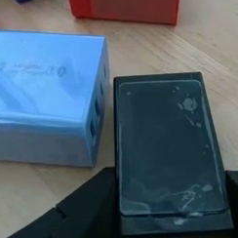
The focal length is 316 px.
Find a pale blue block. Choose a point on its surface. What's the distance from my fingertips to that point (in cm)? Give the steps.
Where the fingertips would meet: at (169, 178), depth ≈ 10.9 cm
Pale blue block: at (15, 96), depth ≈ 9.4 cm
Forward = object depth − fingertip depth = 9.4 − 10.9 = -1.5 cm
Right of the fingertips ≈ -4.7 cm
Down from the fingertips ≈ -2.7 cm
Total distance = √(forward² + right² + down²) = √((-1.5)² + (-4.7)² + (-2.7)²) = 5.6 cm
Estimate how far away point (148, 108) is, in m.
0.105
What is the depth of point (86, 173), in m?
0.106
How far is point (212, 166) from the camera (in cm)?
9.5
